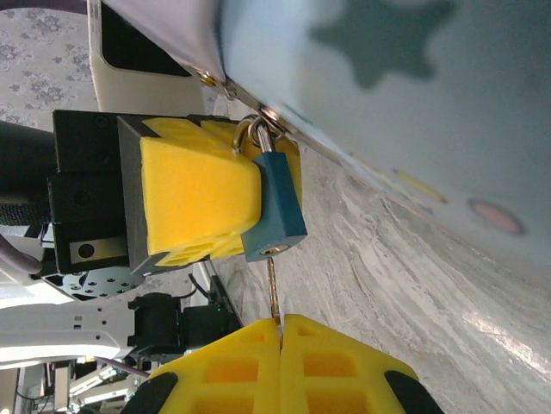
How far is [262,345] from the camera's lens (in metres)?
0.074

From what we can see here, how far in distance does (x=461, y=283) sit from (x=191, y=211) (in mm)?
135

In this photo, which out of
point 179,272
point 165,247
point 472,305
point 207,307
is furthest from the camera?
point 179,272

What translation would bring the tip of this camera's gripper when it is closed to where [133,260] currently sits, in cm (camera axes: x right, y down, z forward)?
(-5.1, -1.7, 2.5)

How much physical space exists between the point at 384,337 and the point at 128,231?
0.166m

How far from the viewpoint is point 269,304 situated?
37.9 centimetres

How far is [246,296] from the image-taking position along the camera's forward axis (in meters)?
0.453

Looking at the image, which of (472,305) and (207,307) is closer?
(472,305)

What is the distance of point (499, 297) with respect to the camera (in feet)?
0.470

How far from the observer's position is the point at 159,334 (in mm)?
449

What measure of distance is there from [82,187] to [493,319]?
0.183 m

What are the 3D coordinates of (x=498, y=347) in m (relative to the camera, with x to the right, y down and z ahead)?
(0.096, 0.060, 0.144)

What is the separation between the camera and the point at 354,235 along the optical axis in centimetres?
23.9

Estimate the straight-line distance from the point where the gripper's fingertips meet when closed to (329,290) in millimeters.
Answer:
181

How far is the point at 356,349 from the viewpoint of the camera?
7.1cm

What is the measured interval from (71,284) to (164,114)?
6.96 inches

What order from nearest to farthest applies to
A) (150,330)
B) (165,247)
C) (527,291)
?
(165,247) < (527,291) < (150,330)

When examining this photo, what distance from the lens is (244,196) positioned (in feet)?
0.298

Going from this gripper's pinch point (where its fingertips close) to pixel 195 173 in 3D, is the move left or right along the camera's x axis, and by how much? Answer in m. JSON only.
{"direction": "left", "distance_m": 0.023}

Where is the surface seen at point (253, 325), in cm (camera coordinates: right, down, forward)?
(-0.6, 3.0, 8.5)

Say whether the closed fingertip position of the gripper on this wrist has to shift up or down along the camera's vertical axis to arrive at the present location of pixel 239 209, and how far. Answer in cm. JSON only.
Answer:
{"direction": "up", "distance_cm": 3.5}

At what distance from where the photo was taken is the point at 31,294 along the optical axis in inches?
10.27

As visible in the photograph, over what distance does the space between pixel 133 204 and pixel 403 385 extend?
0.299 feet

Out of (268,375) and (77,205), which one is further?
(77,205)

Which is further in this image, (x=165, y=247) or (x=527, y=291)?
(x=527, y=291)

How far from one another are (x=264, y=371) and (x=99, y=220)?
112mm

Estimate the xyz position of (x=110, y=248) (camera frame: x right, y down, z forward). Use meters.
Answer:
(-0.074, 0.018, 0.148)
